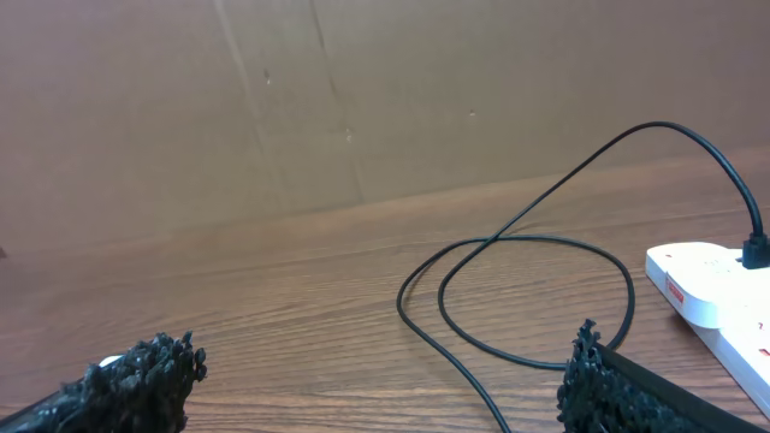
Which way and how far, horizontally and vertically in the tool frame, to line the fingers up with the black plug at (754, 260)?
9.7 inches to the right, 2.5 inches down
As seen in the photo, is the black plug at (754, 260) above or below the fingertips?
Above
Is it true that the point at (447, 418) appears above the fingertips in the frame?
No
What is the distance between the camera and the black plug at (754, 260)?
Approx. 10.1 inches
